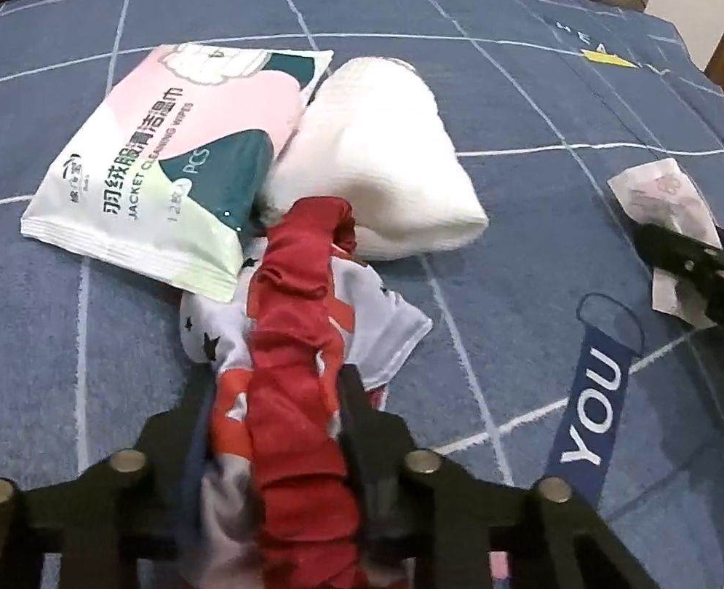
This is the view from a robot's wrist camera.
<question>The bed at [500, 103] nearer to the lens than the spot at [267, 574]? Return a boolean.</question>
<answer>false</answer>
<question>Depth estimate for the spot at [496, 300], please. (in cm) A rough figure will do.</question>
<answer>17 cm or so.</answer>
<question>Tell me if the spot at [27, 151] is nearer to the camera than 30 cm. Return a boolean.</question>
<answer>true</answer>
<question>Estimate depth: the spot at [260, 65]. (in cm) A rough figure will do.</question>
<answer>The spot at [260, 65] sits about 16 cm away.</answer>
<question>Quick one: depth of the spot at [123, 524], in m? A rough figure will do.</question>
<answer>That's 0.06 m.</answer>
